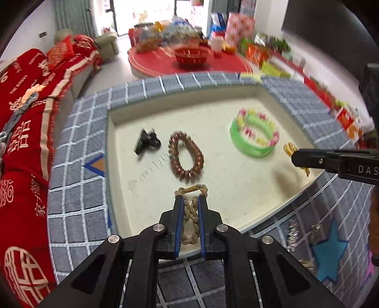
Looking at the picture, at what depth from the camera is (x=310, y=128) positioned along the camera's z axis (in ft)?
0.798

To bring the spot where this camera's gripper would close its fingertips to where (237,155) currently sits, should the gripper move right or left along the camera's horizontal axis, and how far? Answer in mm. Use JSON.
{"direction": "right", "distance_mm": 63}

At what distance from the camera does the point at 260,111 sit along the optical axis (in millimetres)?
247

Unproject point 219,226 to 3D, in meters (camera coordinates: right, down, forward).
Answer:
(0.017, 0.037, 0.078)

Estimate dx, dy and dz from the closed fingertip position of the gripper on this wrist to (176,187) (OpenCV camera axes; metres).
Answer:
(-0.017, -0.006, 0.035)

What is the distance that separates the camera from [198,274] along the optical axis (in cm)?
12.0

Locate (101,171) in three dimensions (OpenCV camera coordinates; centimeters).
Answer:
(-12.3, 1.3, 17.4)

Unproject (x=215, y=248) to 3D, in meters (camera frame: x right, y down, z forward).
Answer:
(0.013, 0.045, 0.066)

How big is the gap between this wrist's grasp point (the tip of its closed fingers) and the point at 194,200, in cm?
1.5

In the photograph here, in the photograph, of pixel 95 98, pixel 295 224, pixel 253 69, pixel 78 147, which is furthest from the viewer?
pixel 253 69

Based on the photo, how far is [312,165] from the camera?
0.115m

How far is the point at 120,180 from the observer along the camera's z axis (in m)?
0.167

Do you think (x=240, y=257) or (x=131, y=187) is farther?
(x=131, y=187)

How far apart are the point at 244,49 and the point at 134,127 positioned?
2.528m

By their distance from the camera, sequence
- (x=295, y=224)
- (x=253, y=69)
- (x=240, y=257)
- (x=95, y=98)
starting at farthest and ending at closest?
(x=253, y=69) → (x=95, y=98) → (x=295, y=224) → (x=240, y=257)

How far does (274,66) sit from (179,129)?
2.005m

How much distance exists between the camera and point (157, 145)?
188mm

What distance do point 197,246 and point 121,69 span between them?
2058 millimetres

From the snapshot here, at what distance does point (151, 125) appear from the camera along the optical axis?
0.695 feet

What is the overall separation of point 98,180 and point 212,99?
8.80 inches

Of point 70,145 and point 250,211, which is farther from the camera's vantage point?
point 70,145

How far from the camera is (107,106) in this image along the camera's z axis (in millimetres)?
244

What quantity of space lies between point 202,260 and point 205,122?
18.6 cm

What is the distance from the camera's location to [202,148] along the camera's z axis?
19.3 centimetres

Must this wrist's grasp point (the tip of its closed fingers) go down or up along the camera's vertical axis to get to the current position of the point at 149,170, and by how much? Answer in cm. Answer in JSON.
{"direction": "up", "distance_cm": 2.4}

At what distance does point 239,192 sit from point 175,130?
12.1 cm
